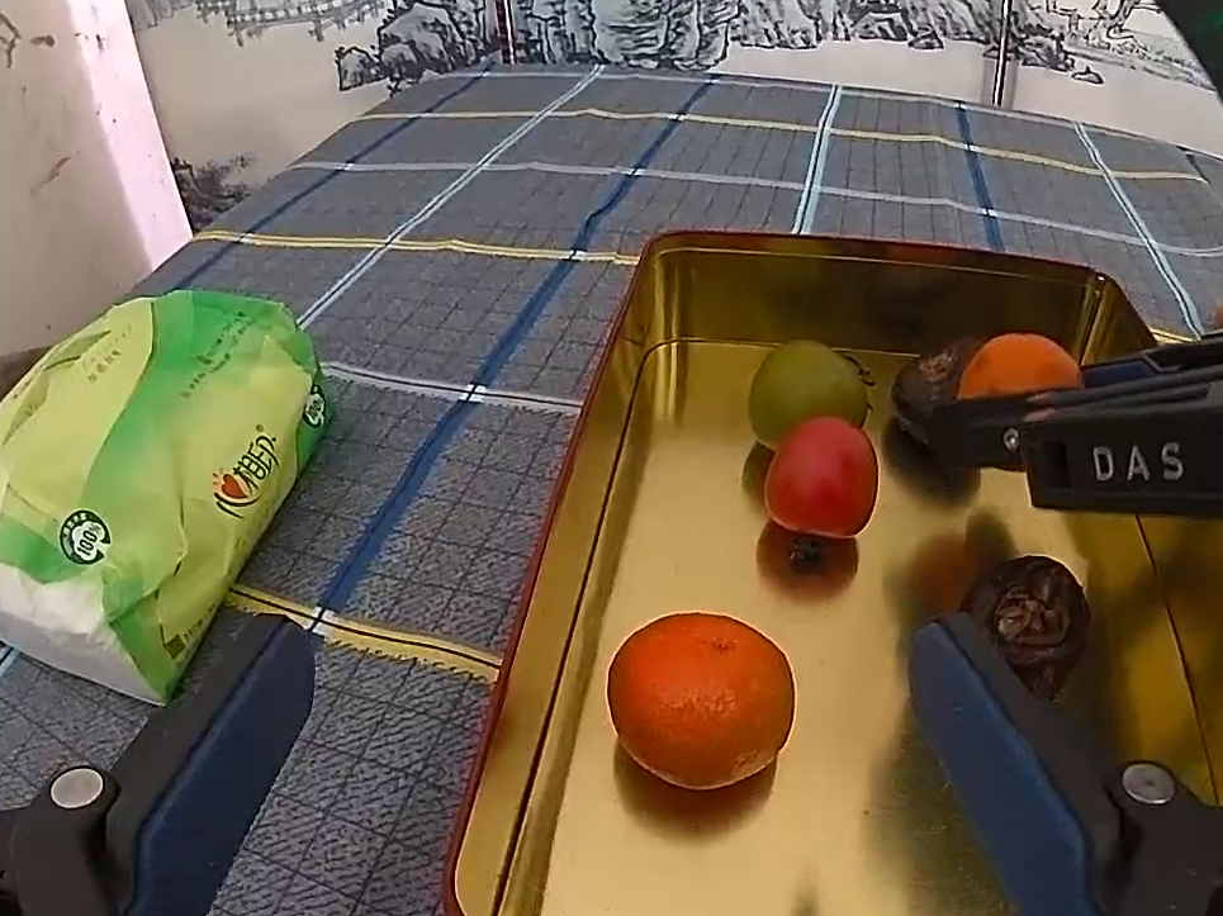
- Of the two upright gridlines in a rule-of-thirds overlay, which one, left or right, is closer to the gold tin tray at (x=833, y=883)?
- right
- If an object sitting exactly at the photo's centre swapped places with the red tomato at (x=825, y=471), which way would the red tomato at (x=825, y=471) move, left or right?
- left
